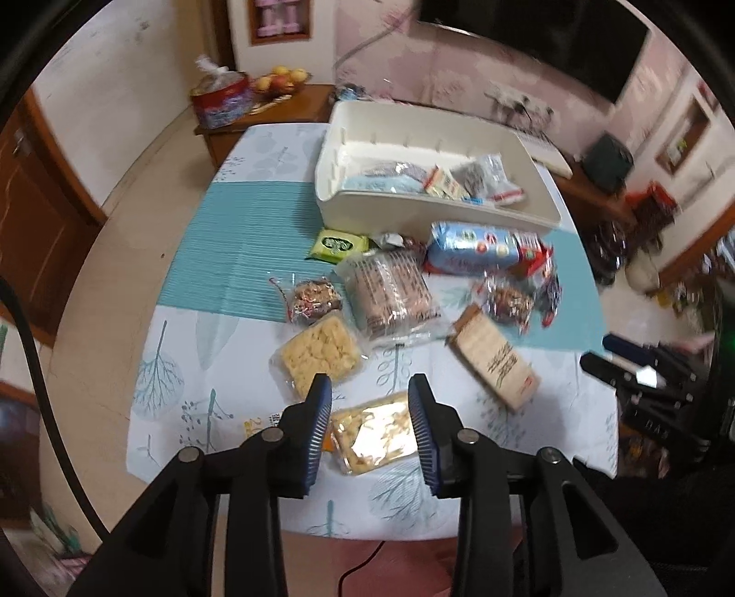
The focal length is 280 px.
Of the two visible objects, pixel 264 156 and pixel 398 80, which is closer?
pixel 264 156

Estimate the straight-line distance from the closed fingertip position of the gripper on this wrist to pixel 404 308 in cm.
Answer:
16.0

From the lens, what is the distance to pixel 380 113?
1.275ft

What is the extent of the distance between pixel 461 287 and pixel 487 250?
0.202ft

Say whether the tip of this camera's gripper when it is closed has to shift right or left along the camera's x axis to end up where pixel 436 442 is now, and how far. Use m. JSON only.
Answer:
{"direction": "right", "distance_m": 0.022}

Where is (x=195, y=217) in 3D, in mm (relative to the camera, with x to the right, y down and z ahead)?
(-262, -146, 363)

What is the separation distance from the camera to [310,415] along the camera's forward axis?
9.4 centimetres

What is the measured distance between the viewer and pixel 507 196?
36.5 centimetres

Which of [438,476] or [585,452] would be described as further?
[585,452]

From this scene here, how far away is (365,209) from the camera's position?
11.81 inches

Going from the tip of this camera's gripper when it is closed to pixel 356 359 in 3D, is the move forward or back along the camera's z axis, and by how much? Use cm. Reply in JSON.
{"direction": "forward", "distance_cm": 12.9}

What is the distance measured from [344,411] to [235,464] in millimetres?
187

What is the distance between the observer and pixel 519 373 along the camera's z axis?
282mm

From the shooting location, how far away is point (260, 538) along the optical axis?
4.3 cm

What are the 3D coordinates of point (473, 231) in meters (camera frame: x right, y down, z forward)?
(0.122, -0.091, 0.295)

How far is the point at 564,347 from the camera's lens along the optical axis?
31.3cm

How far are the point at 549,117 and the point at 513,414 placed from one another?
1550 millimetres

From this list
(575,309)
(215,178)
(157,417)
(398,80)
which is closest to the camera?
(157,417)

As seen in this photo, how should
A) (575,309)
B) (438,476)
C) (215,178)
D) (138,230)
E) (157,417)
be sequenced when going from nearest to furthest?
1. (438,476)
2. (157,417)
3. (575,309)
4. (215,178)
5. (138,230)

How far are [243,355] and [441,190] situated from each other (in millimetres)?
330

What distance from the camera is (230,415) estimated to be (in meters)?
0.260

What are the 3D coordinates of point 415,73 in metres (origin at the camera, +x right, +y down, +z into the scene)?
(0.233, -1.114, 0.957)

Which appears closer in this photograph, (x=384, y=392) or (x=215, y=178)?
(x=384, y=392)

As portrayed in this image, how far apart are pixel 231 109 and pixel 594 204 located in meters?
1.663

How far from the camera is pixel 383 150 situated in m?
0.440

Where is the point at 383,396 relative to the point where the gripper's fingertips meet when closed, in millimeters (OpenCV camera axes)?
(19, 52, 149)

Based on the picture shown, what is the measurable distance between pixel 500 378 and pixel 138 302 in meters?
1.391
